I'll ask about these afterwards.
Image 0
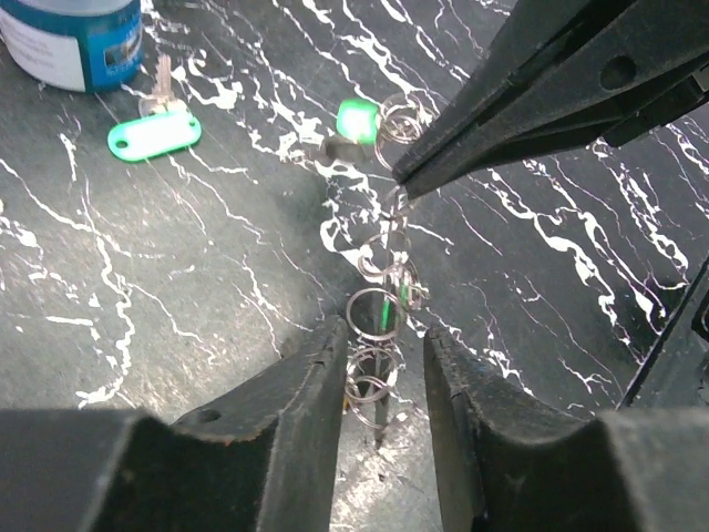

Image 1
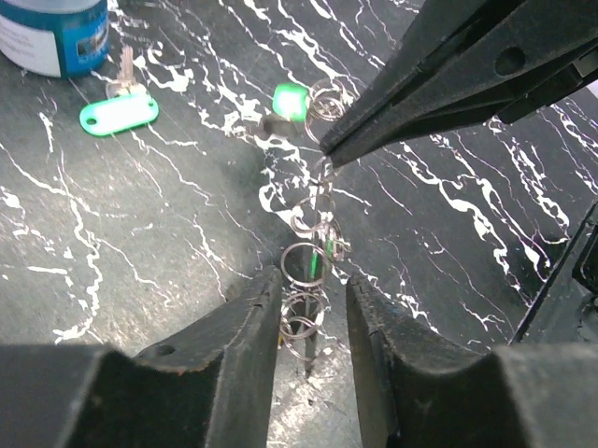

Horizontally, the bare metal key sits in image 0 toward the left.
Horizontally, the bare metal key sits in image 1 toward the left.
